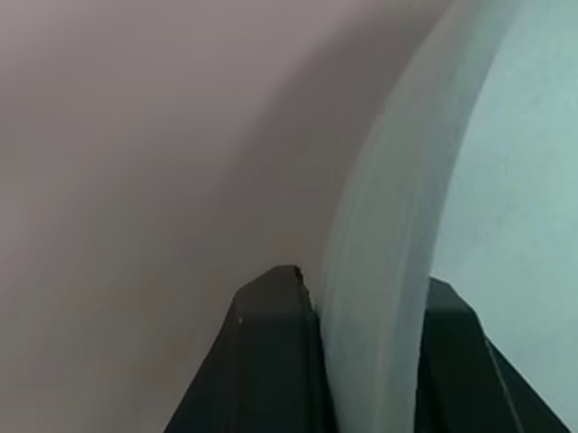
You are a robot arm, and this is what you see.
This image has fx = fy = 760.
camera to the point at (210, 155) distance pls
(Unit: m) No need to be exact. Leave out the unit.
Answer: 0.13
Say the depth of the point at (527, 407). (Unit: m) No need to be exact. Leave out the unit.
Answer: 0.07
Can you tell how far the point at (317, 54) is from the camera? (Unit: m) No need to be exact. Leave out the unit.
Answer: 0.14
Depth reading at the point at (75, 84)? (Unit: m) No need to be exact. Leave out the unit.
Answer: 0.13
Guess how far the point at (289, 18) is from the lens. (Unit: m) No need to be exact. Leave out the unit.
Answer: 0.14
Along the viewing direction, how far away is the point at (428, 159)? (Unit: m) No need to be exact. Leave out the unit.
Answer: 0.06
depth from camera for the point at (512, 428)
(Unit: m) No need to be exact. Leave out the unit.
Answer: 0.07
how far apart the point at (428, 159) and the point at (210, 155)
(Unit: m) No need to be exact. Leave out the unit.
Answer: 0.07
